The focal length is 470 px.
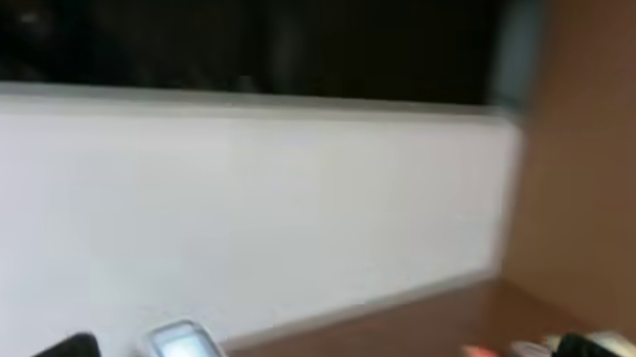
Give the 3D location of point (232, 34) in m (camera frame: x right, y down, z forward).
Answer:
(-0.119, -0.199, 0.654)

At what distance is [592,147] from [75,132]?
0.901m

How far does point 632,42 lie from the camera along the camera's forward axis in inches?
33.20

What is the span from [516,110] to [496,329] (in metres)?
0.485

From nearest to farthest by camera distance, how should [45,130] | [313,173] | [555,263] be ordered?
[45,130] → [313,173] → [555,263]

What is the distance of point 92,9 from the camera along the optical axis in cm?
55.1

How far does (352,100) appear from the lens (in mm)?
799

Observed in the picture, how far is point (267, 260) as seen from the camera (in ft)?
2.311

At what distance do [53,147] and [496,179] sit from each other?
0.864m

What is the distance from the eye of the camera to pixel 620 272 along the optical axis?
86.3 cm

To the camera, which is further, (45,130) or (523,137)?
(523,137)

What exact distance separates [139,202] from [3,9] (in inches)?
9.88

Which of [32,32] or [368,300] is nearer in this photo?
[32,32]

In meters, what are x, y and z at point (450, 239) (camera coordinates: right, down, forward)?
(0.282, 0.129, 0.978)

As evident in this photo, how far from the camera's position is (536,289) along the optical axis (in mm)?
1023

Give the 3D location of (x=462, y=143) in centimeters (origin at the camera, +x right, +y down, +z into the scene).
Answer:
(28.7, -6.9, 92.3)

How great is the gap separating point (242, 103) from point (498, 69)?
2.029 ft

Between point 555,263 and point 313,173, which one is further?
point 555,263

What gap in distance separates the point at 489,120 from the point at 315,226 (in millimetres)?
472

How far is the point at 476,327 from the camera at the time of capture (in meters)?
0.878

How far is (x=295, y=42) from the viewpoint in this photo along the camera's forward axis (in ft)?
2.340

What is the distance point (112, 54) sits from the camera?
57.2 centimetres

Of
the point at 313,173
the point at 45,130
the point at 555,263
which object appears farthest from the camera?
the point at 555,263
